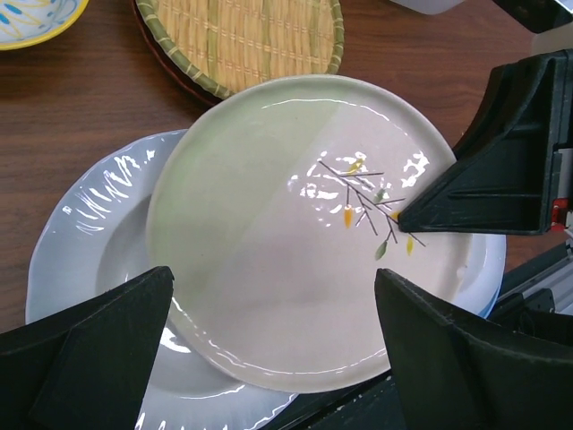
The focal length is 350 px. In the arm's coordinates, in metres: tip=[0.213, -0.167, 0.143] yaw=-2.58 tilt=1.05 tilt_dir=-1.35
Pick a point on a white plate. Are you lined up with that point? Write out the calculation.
White plate: at (90, 248)
Where the gripper would land if it went straight down: (216, 270)
Error right in the image ≈ -0.067 m
Error up in the image ≈ 0.012 m
Image right, in the arm's axes = (cos(yaw), sin(yaw)) = (cos(-2.58), sin(-2.58)) = (-0.846, -0.533)
Image up, in the arm's axes = (-sin(yaw), cos(yaw)) = (0.533, -0.846)
Move = error right × image right + error up × image up = -0.067 × (-0.846, -0.533) + 0.012 × (0.533, -0.846) = (0.063, 0.026) m
Target = tip + move = (0.213, -0.167) + (0.063, 0.026) = (0.276, -0.141) m
Distance to move = √(0.063² + 0.026²) = 0.068 m
Lined up (within 0.02 m)? 0.068 ≥ 0.02, so no
